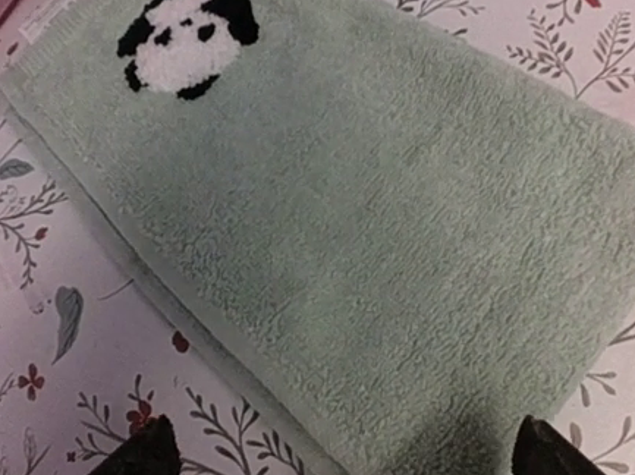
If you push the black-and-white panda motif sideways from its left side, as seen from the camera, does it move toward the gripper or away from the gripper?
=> toward the gripper
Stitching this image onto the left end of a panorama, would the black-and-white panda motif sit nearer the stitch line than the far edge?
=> no
